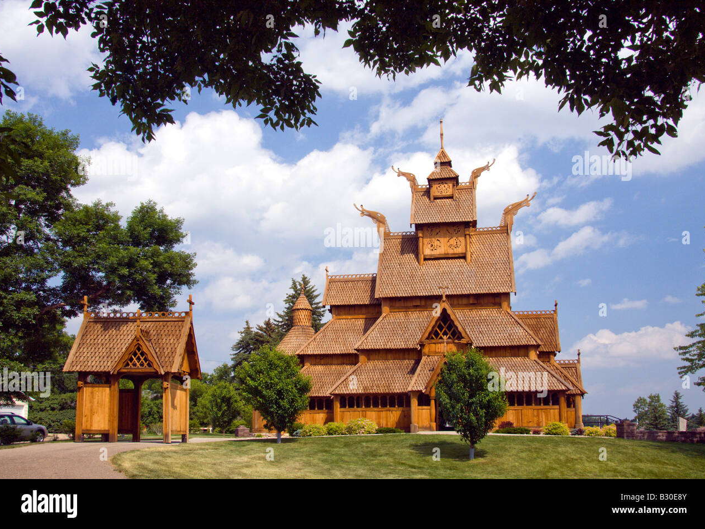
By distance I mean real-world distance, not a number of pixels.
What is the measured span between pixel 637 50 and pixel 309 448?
21.8 meters

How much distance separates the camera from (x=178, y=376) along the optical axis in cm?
2527

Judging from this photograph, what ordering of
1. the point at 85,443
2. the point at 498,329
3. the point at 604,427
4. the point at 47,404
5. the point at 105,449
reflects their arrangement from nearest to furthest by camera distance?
1. the point at 105,449
2. the point at 85,443
3. the point at 604,427
4. the point at 498,329
5. the point at 47,404

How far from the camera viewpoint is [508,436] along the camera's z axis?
2837 centimetres

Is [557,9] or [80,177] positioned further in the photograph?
[80,177]

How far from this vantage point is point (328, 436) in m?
31.0

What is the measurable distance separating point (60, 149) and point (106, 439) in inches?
874

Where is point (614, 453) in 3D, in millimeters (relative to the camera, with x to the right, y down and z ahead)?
(11495, 8287, 23875)

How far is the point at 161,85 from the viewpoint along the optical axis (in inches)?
436

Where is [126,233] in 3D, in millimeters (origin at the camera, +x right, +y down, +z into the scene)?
(-16618, -2242, 40232)

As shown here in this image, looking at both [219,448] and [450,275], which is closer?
[219,448]

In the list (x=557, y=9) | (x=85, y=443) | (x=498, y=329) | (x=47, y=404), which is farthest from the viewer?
(x=47, y=404)

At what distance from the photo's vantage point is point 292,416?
2762cm

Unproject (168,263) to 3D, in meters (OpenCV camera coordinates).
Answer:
(-13.86, -0.04, 41.13)

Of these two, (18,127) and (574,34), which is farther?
(18,127)

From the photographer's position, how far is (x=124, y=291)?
131 ft

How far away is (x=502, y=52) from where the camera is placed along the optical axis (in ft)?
35.8

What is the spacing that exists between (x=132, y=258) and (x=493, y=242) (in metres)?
27.2

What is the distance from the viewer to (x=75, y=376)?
62.1 meters

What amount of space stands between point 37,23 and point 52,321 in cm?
3292

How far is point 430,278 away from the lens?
4133cm

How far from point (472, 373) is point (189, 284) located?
88.2ft

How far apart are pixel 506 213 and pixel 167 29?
3638 cm
